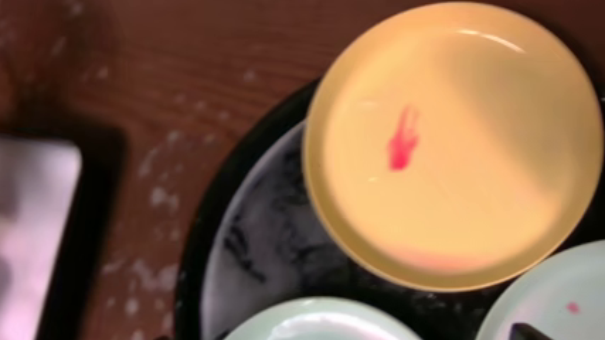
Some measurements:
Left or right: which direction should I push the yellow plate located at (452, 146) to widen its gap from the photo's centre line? Right
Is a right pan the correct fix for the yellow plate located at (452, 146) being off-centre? Yes
